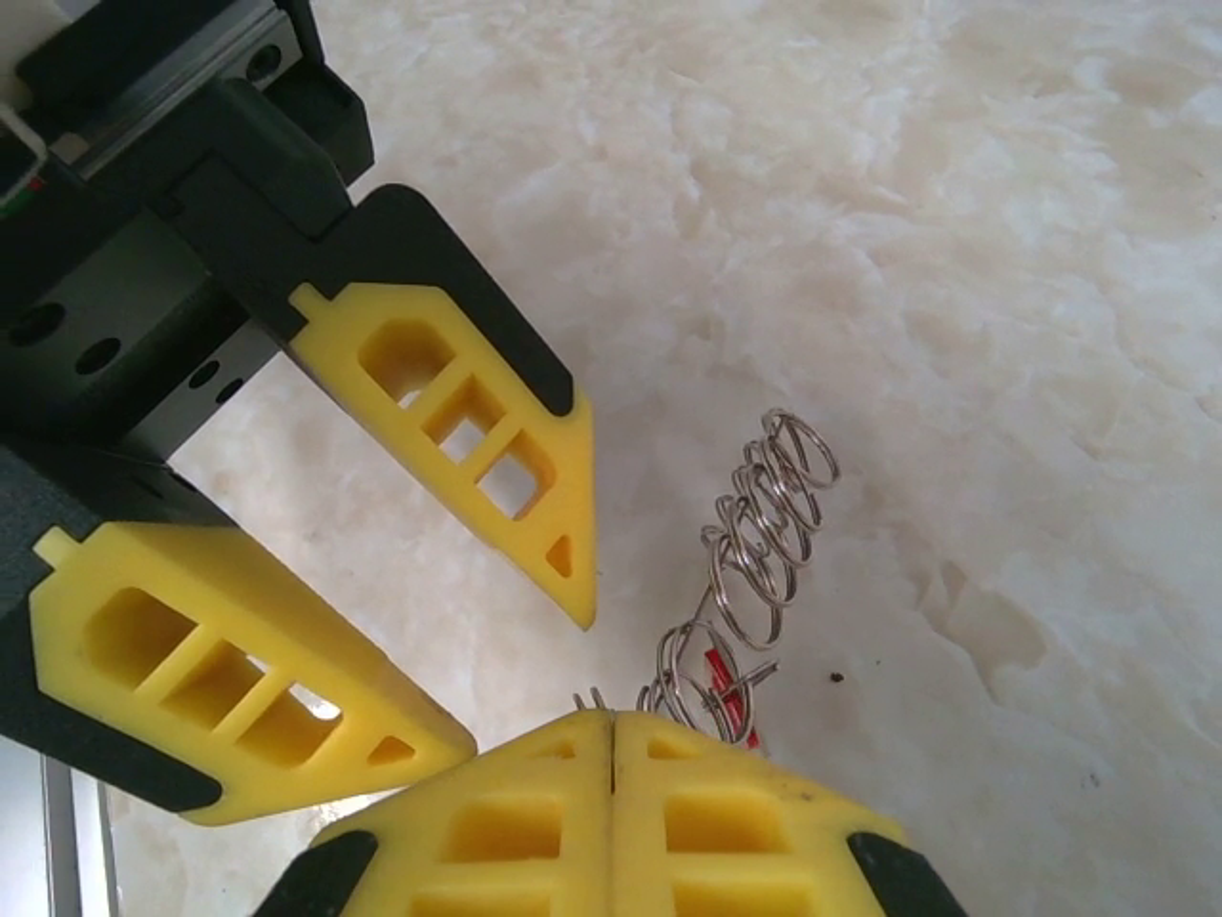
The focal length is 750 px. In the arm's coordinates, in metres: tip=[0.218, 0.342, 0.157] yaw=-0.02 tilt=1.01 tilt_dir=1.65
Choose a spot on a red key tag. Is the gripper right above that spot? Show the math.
Red key tag: at (722, 679)
Going straight down, the gripper lands at: (687, 847)
Gap right in the image ~ 0.014 m
Gap up in the image ~ 0.047 m
Image right, in the arm's axes = (cos(yaw), sin(yaw)) = (cos(-0.02), sin(-0.02)) = (1.000, -0.020)
Image up, in the arm's axes = (-sin(yaw), cos(yaw)) = (0.020, 1.000)
Move = gap right * image right + gap up * image up = 0.014 * (1.000, -0.020) + 0.047 * (0.020, 1.000) = (0.015, 0.047) m
Target = tip + move = (0.218, 0.342) + (0.015, 0.047) = (0.233, 0.389) m
Distance to move = sqrt(0.015**2 + 0.047**2) = 0.049 m
Lined up (within 0.02 m)? 0.049 >= 0.02, so no
